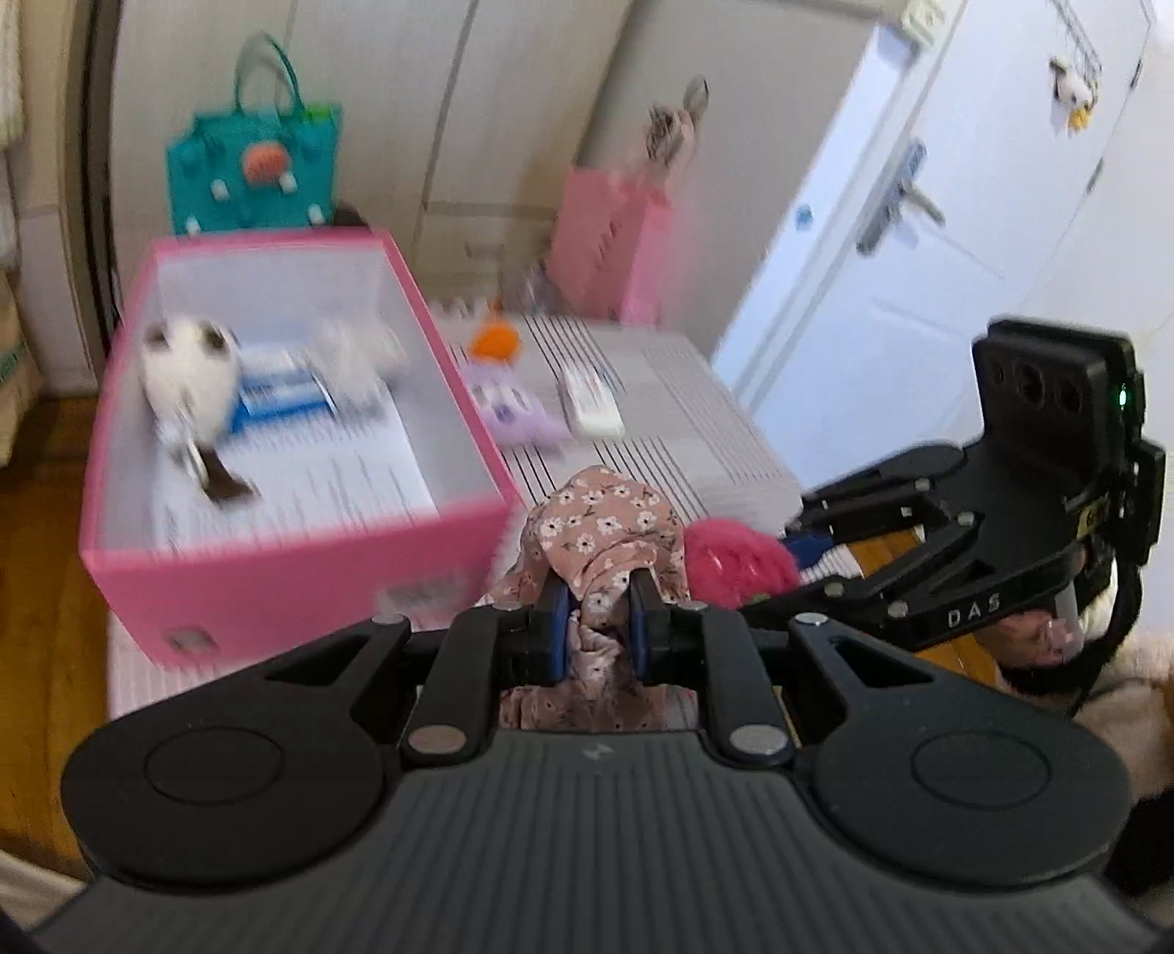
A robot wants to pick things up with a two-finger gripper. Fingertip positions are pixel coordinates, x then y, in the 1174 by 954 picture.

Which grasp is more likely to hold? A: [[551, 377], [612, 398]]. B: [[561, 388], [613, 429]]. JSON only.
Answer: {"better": "A", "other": "too_narrow"}

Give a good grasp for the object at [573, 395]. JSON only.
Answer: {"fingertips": [[548, 407], [624, 416]]}

